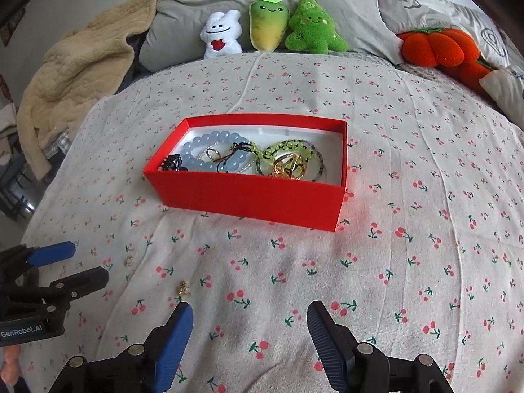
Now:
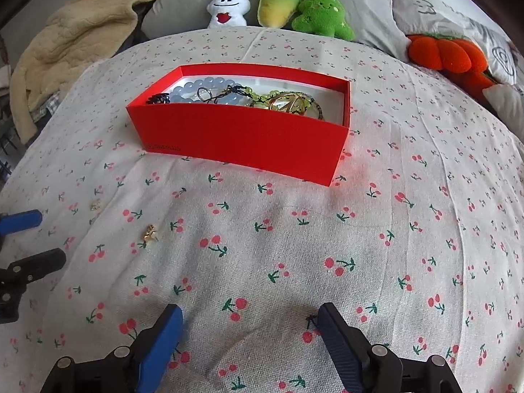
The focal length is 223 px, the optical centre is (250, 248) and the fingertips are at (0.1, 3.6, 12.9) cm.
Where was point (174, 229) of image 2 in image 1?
[203, 285]
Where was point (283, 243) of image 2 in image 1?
[295, 292]
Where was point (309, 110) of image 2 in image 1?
[311, 160]
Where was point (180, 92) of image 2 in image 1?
[190, 148]
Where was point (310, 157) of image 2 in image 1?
[314, 211]
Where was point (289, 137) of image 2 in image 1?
[294, 198]
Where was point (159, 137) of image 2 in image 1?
[177, 196]
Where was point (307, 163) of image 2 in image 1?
[313, 215]
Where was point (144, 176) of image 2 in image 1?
[170, 234]
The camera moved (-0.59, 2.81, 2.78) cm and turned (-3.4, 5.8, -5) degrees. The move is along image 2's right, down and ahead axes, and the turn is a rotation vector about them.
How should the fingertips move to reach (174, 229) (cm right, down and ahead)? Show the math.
Match in image 1: (203, 285)
Lens distortion: small
Corrected for the turn = (203, 285) rotated by (3.4, -5.8, 5) degrees = (177, 267)
Parallax in y = 267 − 229 = 38 px
Pixels from centre = 267 − 248 = 19 px
Depth = (focal length × move down − pixels from centre × move ahead) ÷ parallax = (223 × 2.81 − 19 × 2.78) ÷ 38 = (626.63 − 52.82) ÷ 38 = 573.81 ÷ 38 = 15.1 cm
Right of the camera ≈ -5.4 cm
Down from the camera ≈ -1.4 cm
From the fingertips = (right, down, depth) − fingertips = (-5.4, -1.4, 15.1) − (0.1, 3.6, 12.9) = (-5.5, -5.0, 2.2) cm
Between the fingers? no
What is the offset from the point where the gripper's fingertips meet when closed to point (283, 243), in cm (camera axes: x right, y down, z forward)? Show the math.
Match in image 1: (295, 292)
Lens distortion: small
Corrected for the turn = (295, 292) rotated by (3.4, -5.8, 5) degrees = (268, 281)
Parallax in y = 281 − 243 = 38 px
Pixels from centre = 281 − 248 = 33 px
Depth = (focal length × move down − pixels from centre × move ahead) ÷ parallax = (223 × 2.81 − 33 × 2.78) ÷ 38 = (626.63 − 91.74) ÷ 38 = 534.89 ÷ 38 = 14.1 cm
Right of the camera = (x − centre x) × depth ÷ focal length = (283 − 250) × 14.1 ÷ 223 = 2.1 cm
Down from the camera = (y − centre y) × depth ÷ focal length = (243 − 248) × 14.1 ÷ 223 = -0.3 cm
From the fingertips = (right, down, depth) − fingertips = (2.1, -0.3, 14.1) − (0.1, 3.6, 12.9) = (2.0, -3.9, 1.2) cm
Between the fingers? no
